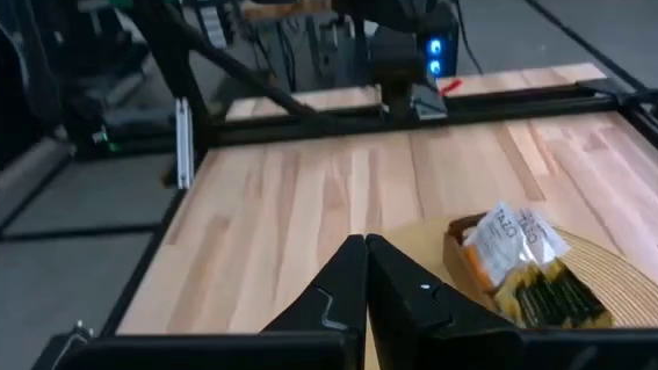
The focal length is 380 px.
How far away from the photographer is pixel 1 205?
2.246 m

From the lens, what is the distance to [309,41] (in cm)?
270.0

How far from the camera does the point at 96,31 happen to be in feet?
8.101

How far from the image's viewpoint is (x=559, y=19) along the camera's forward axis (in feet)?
10.312

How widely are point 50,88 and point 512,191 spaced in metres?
0.774

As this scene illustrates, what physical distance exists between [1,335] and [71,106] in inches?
54.77

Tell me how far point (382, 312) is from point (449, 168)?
1.726 feet

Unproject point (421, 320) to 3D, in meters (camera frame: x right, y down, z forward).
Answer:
(0.015, 0.022, 0.060)

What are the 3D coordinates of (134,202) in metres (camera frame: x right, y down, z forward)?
(-1.062, 0.096, 2.068)

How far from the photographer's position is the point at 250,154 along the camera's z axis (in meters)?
0.693

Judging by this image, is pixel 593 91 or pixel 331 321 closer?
pixel 331 321

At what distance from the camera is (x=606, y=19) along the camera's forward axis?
2994 millimetres

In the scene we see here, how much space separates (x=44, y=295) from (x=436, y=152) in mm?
1827

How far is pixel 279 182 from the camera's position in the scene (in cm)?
61.6

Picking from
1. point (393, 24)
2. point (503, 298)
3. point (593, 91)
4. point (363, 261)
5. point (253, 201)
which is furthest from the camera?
point (593, 91)

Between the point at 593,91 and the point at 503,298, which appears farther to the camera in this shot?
the point at 593,91

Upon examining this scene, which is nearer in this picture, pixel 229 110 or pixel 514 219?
pixel 514 219

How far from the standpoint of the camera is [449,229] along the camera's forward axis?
1.339ft

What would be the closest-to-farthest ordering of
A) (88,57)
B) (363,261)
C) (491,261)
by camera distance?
(363,261)
(491,261)
(88,57)

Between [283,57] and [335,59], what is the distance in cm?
113.5

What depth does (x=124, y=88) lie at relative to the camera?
3055mm

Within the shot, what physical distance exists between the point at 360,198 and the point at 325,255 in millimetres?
113

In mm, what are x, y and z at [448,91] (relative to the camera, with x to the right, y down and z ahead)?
(232, -182, 728)
